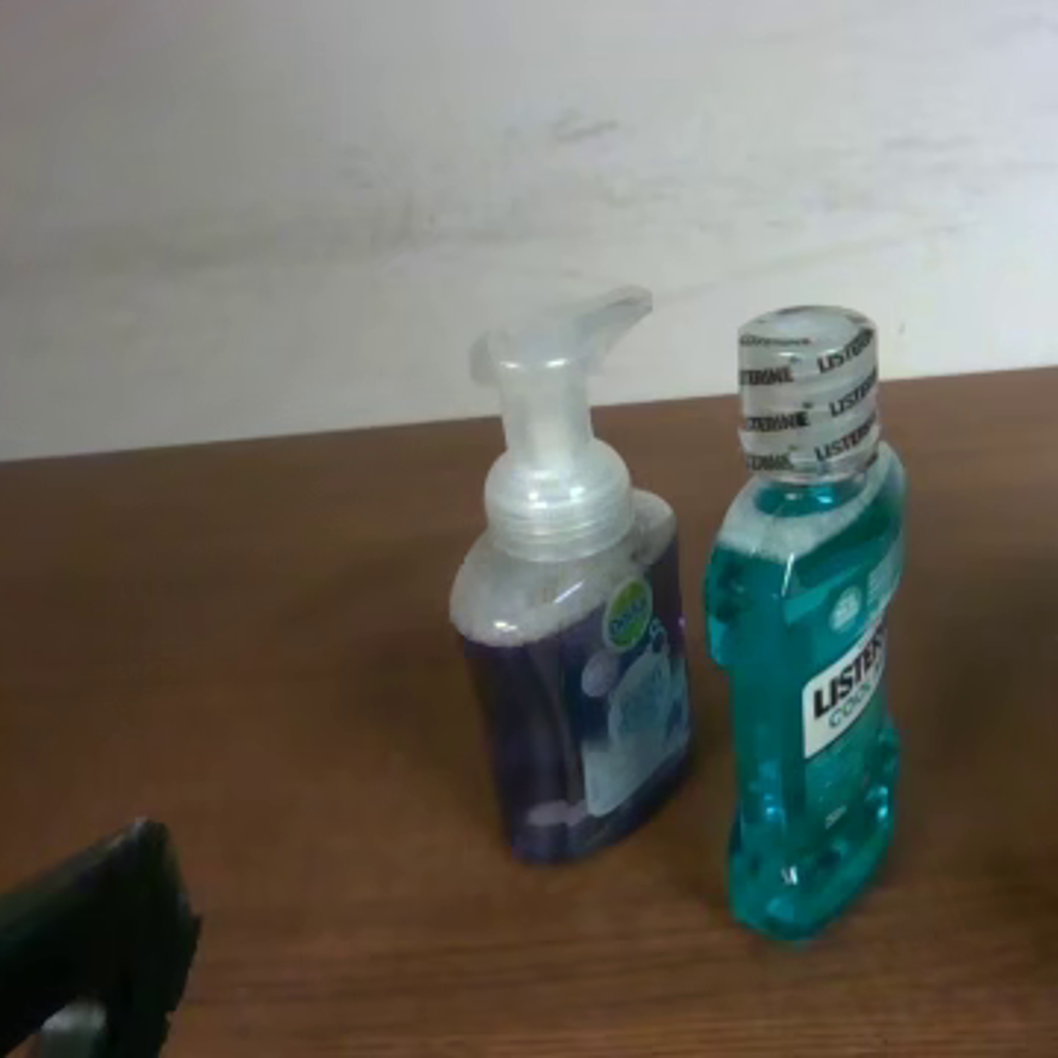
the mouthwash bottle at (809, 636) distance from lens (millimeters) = 217
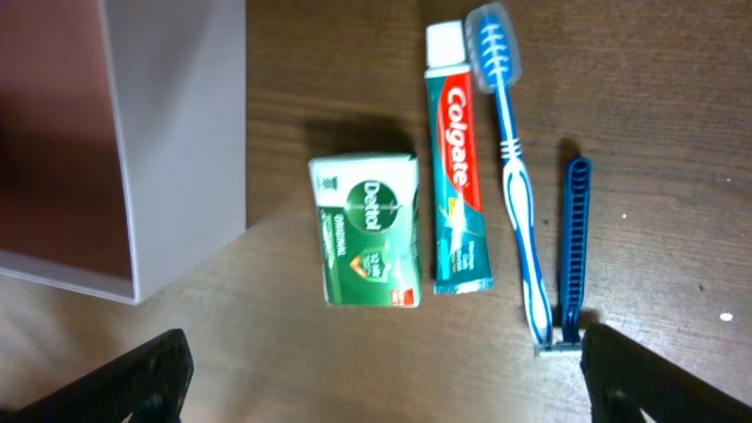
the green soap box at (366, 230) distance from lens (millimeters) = 201
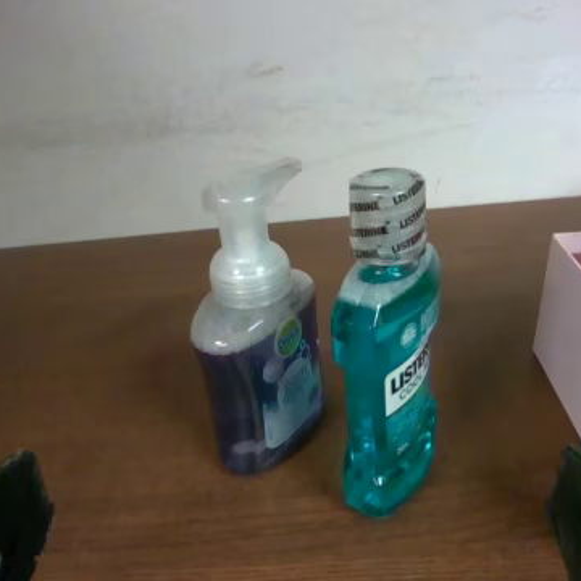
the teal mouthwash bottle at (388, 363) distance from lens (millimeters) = 221
